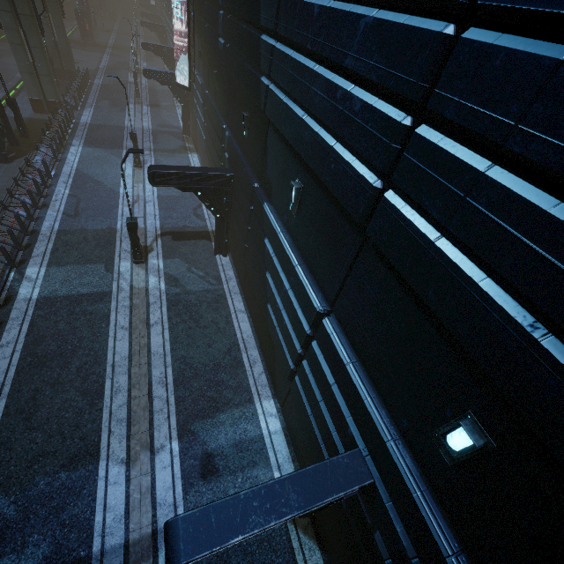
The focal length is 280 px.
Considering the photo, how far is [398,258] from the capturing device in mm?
4168

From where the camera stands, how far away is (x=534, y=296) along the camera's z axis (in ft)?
8.70

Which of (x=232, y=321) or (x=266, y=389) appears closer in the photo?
(x=266, y=389)

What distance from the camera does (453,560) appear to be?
3865mm

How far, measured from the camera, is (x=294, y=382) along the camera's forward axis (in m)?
8.49

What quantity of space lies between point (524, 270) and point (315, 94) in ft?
16.9

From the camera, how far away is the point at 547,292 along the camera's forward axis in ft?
8.38

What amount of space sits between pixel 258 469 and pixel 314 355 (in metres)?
5.02

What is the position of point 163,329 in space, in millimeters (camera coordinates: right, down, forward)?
(-5100, 2028, 12133)

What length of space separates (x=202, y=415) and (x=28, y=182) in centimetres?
1712

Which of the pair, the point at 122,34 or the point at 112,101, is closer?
the point at 112,101

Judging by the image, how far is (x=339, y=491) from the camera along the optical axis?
499cm

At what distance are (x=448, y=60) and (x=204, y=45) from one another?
1984 centimetres

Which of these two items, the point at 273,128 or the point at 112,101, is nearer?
the point at 273,128

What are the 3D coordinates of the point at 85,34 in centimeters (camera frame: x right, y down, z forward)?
(-3128, -3925, 4478)

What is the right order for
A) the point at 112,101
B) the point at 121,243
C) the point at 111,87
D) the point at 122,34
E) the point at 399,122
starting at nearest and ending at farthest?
the point at 399,122 → the point at 121,243 → the point at 112,101 → the point at 111,87 → the point at 122,34

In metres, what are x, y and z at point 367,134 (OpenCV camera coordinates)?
(1.37, -2.37, 4.53)

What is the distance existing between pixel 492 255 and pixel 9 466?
12.5 metres

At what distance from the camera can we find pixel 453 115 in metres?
3.20

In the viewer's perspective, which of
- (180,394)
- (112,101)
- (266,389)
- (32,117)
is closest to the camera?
(180,394)

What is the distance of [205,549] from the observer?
163 inches

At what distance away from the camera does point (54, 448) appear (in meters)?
8.56

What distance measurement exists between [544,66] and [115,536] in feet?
39.5
